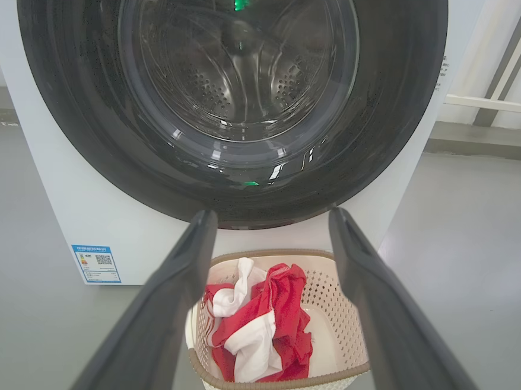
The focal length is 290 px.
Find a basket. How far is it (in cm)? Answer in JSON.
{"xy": [339, 362], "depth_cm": 48.5}
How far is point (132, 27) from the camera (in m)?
0.34
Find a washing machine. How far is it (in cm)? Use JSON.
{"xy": [228, 86], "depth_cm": 41.8}
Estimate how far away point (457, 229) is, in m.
0.86
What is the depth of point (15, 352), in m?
0.46
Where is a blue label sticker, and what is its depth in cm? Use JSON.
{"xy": [94, 255], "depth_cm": 52.1}
